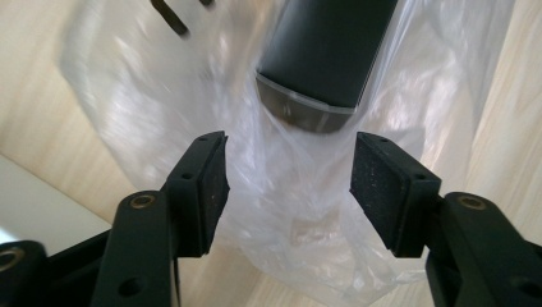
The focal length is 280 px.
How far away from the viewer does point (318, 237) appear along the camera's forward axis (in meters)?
0.16

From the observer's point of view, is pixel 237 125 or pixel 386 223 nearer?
pixel 386 223

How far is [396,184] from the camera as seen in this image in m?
0.08

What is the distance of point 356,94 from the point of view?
5.82 inches

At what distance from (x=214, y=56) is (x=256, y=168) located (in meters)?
0.08

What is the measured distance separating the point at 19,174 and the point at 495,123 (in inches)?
11.67

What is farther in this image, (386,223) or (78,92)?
(78,92)

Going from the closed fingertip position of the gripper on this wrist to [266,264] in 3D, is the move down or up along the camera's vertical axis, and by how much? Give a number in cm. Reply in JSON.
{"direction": "down", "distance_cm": 5.7}

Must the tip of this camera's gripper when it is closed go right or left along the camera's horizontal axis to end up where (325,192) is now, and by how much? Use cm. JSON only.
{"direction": "right", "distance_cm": 2.3}

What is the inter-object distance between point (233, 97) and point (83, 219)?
0.12m

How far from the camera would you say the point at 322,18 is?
0.15m

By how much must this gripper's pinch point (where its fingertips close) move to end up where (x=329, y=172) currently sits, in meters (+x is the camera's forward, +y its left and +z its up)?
(0.055, -0.026, -0.004)

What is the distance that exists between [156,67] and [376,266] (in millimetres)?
185

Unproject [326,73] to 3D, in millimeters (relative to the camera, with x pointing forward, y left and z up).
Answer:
(147, -29, 43)

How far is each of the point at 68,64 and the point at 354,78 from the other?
0.613 ft

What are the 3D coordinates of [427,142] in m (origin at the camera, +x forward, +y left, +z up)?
(0.169, -0.095, 0.007)

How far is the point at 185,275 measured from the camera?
164 millimetres

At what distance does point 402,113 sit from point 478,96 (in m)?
0.05

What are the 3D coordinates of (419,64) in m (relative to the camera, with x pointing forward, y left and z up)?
(0.176, -0.095, 0.057)

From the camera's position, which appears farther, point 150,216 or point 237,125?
point 237,125

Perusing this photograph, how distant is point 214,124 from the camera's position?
17.6 centimetres

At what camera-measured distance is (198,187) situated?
0.08m

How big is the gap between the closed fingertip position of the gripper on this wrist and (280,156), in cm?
5.8

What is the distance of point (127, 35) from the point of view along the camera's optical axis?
0.19 meters

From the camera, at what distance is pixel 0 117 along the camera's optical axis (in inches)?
7.18
